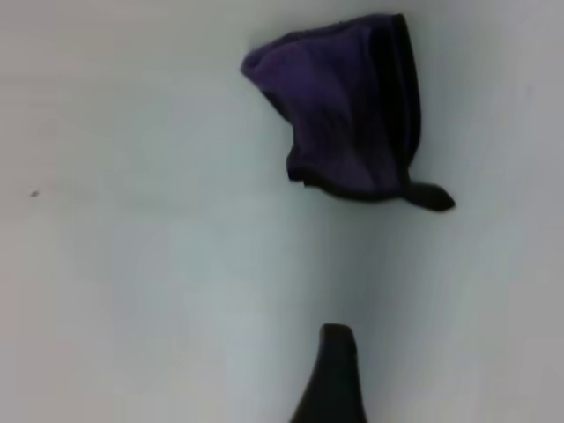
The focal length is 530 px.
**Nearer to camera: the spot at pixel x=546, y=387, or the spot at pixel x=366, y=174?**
The spot at pixel x=366, y=174.

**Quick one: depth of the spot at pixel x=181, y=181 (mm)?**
Approx. 365 mm.

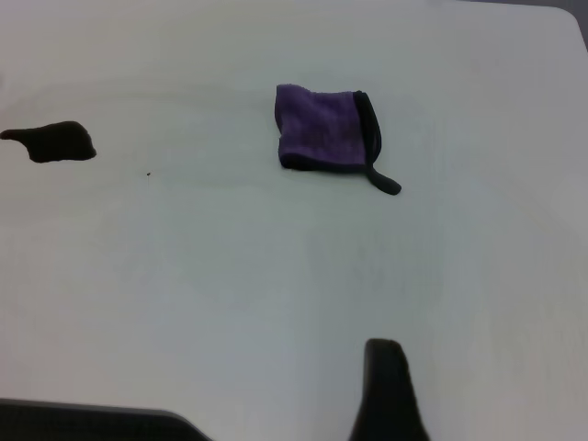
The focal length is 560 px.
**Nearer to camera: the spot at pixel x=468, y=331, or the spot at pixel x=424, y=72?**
The spot at pixel x=468, y=331.

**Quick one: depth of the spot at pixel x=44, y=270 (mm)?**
Approx. 526 mm.

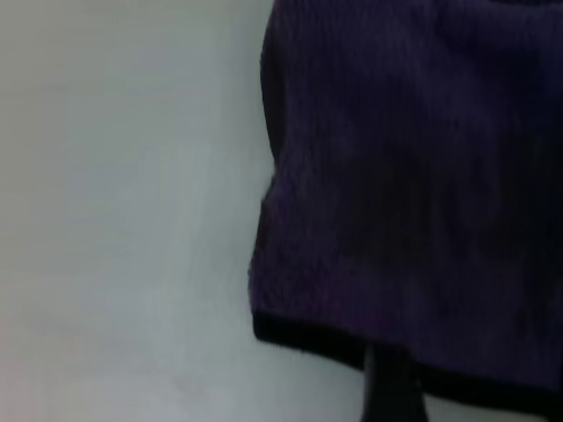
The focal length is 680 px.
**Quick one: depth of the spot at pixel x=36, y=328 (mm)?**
Approx. 206 mm.

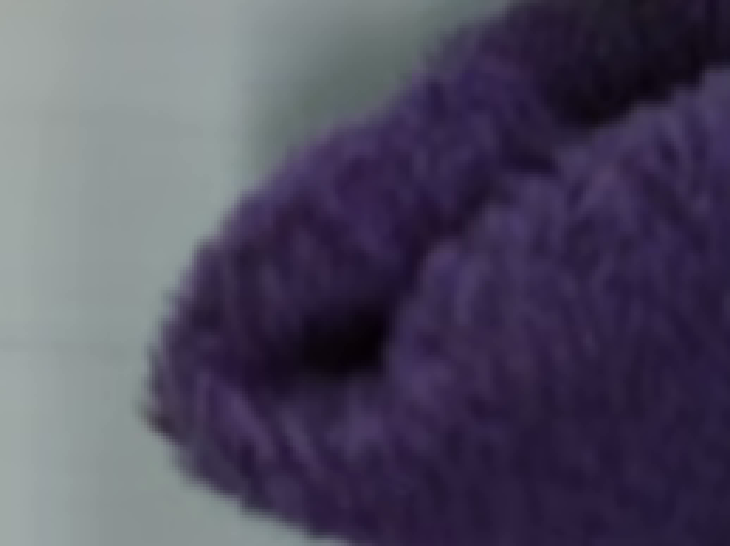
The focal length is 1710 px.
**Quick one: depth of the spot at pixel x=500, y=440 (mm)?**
Approx. 114 mm.

